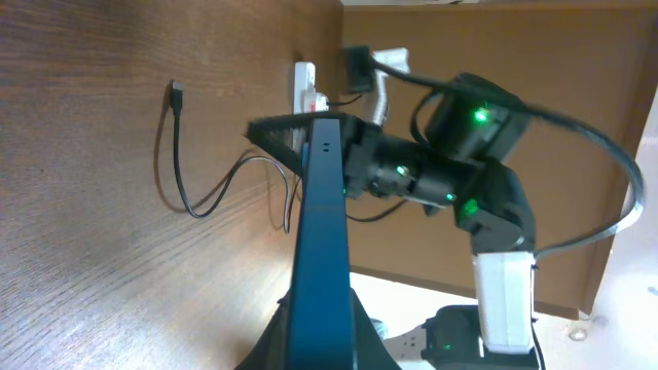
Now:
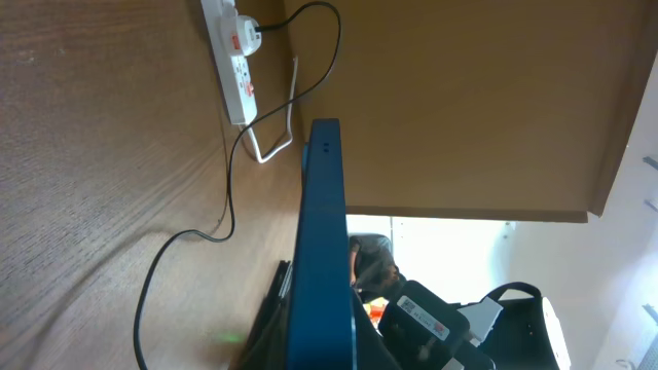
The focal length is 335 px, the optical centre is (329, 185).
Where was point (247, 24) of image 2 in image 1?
[322, 99]
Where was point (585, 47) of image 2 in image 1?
[574, 164]
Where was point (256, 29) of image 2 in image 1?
[327, 103]
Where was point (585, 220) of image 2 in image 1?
[576, 317]
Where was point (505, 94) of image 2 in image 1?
hidden
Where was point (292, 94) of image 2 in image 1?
hidden
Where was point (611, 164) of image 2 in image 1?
[598, 268]
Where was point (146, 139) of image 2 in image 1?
[249, 156]
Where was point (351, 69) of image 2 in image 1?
hidden
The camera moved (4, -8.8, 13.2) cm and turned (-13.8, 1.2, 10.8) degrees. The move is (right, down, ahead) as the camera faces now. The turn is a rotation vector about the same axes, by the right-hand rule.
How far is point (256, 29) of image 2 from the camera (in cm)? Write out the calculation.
Same point in image 1: (327, 103)
Lens distortion: small
Without the rotation = (327, 103) rotated by (13.8, -1.2, -10.8) degrees = (295, 13)
Disparity in x = 295 - 256 = 39 px
Pixels from centre = 295 - 329 = -34 px
Depth = (focal length * move right - pixels from centre * move ahead) / disparity = (335 * 4 - (-34) * 13.2) / 39 = (1340 - (-448.8)) / 39 = 1788.8 / 39 = 45.9 cm
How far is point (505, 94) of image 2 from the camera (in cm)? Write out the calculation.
Same point in image 1: hidden, so can't triangulate
Depth by eye ~ 79.9 cm
